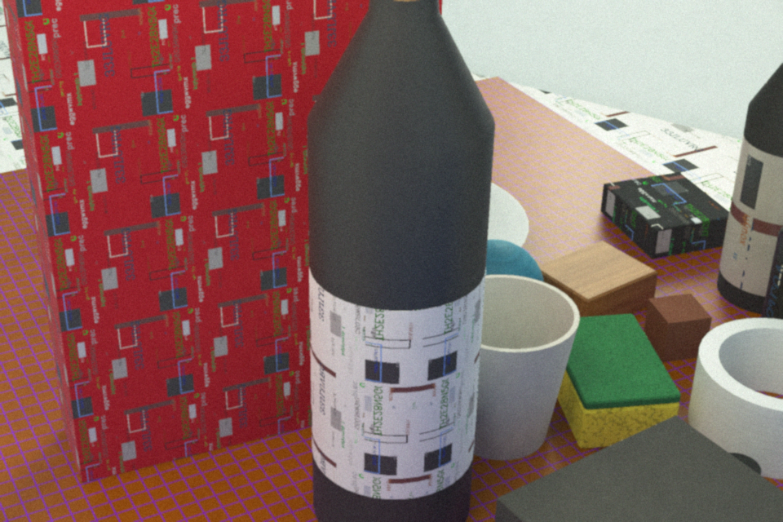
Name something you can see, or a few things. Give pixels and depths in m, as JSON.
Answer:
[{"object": "block", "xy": [602, 280], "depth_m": 0.854}, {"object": "cube", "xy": [676, 326], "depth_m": 0.807}]

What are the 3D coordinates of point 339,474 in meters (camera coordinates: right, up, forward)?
(-0.027, -0.111, 0.642)

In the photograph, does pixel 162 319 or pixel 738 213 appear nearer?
pixel 162 319

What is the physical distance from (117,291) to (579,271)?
34.7 centimetres

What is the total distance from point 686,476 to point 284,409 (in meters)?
0.237

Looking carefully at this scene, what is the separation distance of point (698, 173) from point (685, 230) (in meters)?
2.370

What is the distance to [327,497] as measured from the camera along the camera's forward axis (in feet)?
2.162

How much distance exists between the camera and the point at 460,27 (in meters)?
3.757

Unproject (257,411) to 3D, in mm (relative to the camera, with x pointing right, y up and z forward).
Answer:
(-79, -89, 730)

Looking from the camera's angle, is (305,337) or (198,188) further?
(305,337)

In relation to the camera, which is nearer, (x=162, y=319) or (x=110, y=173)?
(x=110, y=173)

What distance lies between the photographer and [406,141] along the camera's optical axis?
1.773 feet

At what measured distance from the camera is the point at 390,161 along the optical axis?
0.541 m

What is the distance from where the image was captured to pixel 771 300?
79.1cm

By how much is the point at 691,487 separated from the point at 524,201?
0.412 meters

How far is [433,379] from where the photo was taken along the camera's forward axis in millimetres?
604

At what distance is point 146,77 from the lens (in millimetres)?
603

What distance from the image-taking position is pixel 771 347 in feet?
2.548
